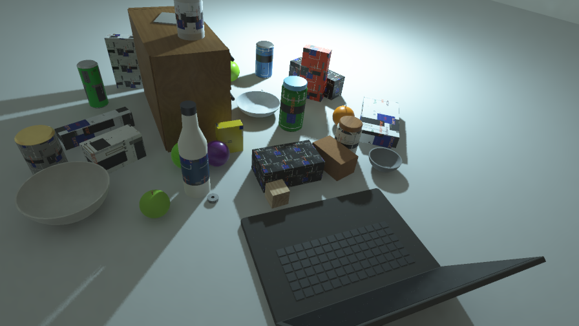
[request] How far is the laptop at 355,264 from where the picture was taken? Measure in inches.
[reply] Looks like 26.2 inches.
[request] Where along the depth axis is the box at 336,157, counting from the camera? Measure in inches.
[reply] Estimated at 33.4 inches.
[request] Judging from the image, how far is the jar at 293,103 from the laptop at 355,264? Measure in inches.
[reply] Straight line: 18.9 inches.
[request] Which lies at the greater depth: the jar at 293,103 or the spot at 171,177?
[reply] The jar at 293,103 lies farther out.
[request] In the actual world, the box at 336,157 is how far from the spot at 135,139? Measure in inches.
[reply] Roughly 19.7 inches in a straight line.
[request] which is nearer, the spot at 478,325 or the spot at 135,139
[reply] The nearer one is the spot at 478,325.
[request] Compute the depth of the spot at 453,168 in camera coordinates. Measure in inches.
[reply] Roughly 37.6 inches from the viewpoint.
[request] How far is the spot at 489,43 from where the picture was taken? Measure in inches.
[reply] The camera is 73.0 inches from the spot at 489,43.
